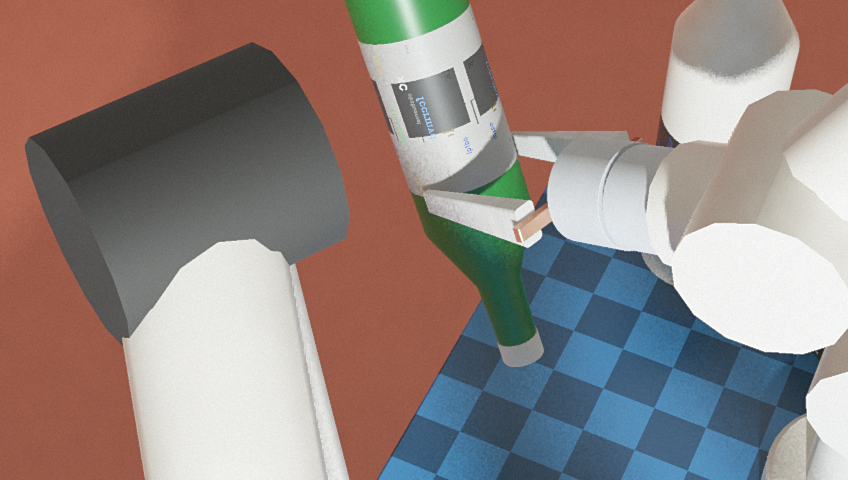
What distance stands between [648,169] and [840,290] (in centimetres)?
14.6

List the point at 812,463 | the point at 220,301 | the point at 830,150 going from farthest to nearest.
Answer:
1. the point at 812,463
2. the point at 830,150
3. the point at 220,301

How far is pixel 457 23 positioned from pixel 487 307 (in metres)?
0.213

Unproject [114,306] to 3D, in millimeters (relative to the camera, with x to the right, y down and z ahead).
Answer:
(-107, 23, 540)

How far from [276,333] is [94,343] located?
1760 millimetres

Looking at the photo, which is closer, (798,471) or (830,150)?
(830,150)

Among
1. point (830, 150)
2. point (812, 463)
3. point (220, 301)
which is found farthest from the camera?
point (812, 463)

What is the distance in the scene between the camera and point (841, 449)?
3.256 ft

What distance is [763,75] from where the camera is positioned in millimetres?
1071

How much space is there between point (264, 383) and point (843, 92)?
403mm

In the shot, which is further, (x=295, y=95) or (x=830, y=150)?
(x=830, y=150)

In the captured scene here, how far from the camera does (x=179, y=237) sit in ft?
1.727

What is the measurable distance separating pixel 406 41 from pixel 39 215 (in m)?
1.546

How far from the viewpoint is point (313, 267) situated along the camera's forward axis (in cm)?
233.2

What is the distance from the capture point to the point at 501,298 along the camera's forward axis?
1.075 metres

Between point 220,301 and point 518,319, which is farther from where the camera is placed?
point 518,319

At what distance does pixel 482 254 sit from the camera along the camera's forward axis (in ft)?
3.418

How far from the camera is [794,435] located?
44.07 inches

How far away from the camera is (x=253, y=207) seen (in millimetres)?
536

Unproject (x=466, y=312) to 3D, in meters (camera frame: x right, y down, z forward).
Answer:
(0.062, 0.106, 2.276)

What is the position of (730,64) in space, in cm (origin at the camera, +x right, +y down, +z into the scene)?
(20.9, -12.0, 106.8)

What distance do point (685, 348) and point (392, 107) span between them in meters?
0.350

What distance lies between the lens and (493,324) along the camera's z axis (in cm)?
109.3
